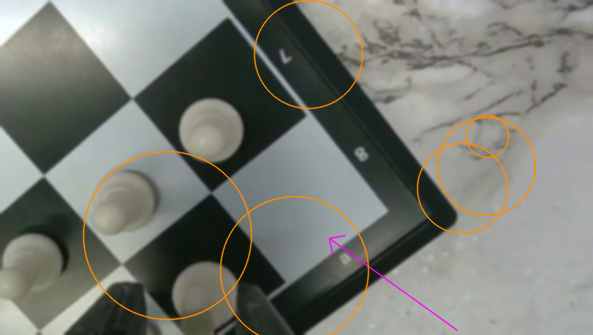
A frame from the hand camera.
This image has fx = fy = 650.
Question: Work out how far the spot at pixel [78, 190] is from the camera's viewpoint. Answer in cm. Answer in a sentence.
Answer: The z-distance from the camera to the spot at pixel [78, 190] is 16.6 cm.

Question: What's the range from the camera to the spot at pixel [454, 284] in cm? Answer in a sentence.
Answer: The camera is separated from the spot at pixel [454, 284] by 19.5 cm.

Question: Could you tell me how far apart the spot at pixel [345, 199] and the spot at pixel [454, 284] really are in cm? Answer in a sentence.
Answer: The vector from the spot at pixel [345, 199] to the spot at pixel [454, 284] has a length of 4.8 cm.

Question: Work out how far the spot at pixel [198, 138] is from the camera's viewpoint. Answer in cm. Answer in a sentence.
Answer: The distance from the camera to the spot at pixel [198, 138] is 15.9 cm.

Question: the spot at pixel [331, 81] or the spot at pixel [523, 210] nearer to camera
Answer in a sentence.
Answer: Comparing the spot at pixel [331, 81] and the spot at pixel [523, 210], the smaller distance from the camera belongs to the spot at pixel [331, 81].

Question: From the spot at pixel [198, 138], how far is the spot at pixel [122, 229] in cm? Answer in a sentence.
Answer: The spot at pixel [122, 229] lies at a distance from the spot at pixel [198, 138] of about 3.1 cm.

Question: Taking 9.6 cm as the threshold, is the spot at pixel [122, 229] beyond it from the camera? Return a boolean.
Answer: True

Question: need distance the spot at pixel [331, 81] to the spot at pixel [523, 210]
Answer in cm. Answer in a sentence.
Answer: The direct distance between the spot at pixel [331, 81] and the spot at pixel [523, 210] works out to 6.9 cm.

